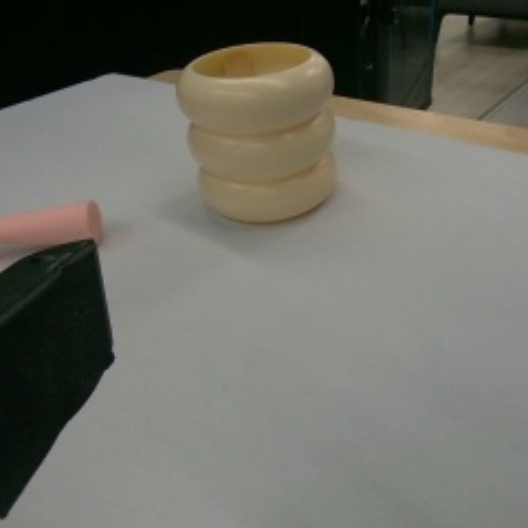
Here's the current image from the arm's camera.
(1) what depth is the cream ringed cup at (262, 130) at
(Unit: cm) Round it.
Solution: Roughly 29 cm from the viewpoint.
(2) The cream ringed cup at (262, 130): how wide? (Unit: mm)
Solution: Around 96 mm across.
